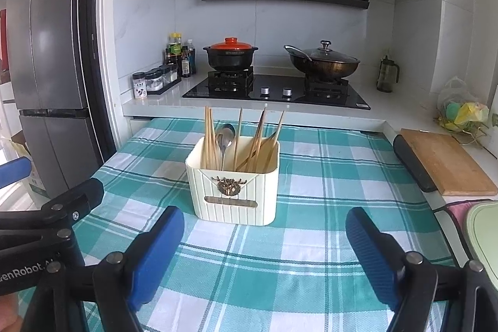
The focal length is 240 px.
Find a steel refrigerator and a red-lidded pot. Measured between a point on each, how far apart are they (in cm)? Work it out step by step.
Steel refrigerator: at (59, 110), depth: about 84.0 cm
Red-lidded pot: at (230, 54), depth: about 95.9 cm
Difference in the image plane: about 87.8 cm
Depth difference = 95.9 - 84.0 = 11.9 cm
Total distance = sqrt(difference in the image plane^2 + depth difference^2) = sqrt(87.8^2 + 11.9^2) = 88.6 cm
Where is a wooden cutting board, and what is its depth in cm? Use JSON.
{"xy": [454, 172], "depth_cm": 44.8}
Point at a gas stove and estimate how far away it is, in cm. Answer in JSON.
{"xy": [245, 84], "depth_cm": 101.9}
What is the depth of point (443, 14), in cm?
62.8
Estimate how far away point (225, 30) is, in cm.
122.7
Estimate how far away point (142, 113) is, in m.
0.861
